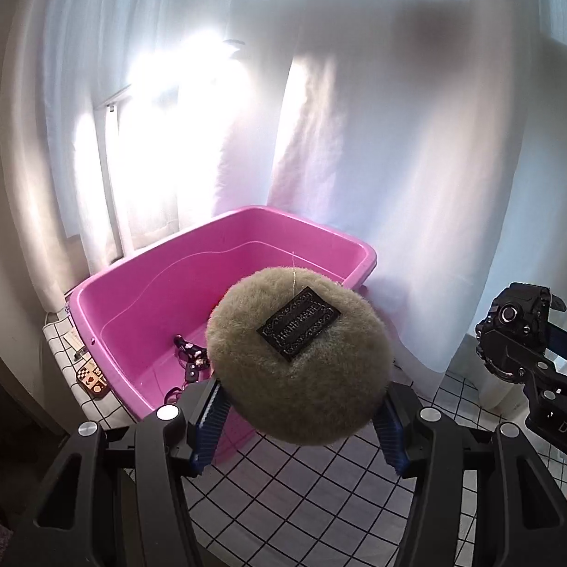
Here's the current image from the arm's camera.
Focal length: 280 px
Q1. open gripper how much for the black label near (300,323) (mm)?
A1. Looks like 15 millimetres.

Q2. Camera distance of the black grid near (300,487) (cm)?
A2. I'd say 28.9 centimetres.

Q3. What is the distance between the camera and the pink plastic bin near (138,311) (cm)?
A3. About 34.7 centimetres.

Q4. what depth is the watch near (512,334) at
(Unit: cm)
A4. The camera is 13.7 centimetres from the watch near (512,334).

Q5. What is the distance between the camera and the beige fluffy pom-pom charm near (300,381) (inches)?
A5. I'd say 3.3 inches.

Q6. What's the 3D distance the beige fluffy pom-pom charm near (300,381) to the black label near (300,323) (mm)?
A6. Straight line: 19 millimetres.

